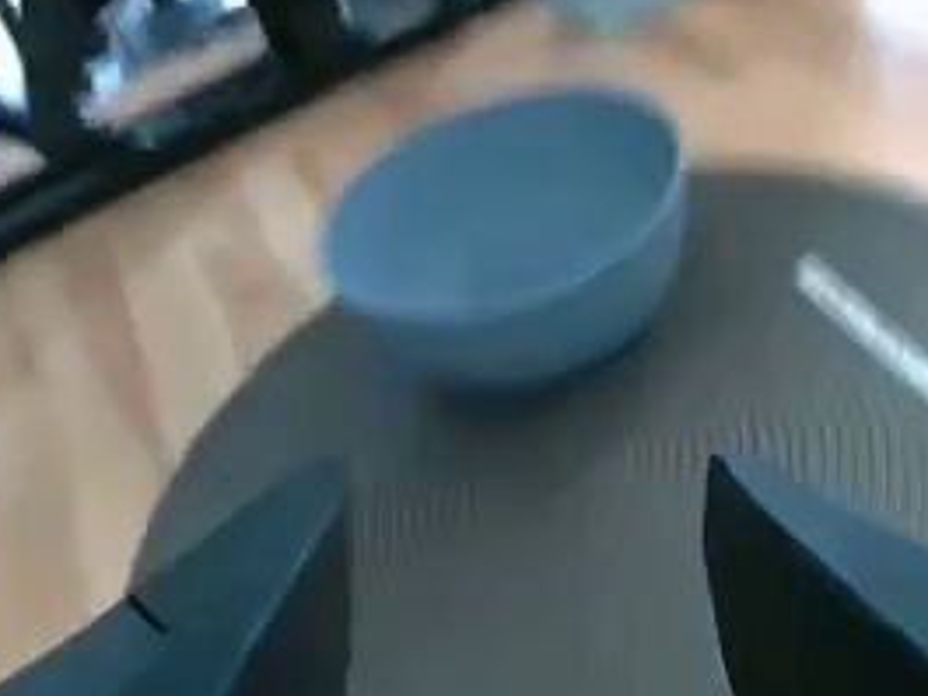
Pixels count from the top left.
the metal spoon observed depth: 42.5cm.
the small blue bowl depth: 51.3cm.
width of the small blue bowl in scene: 14.2cm.
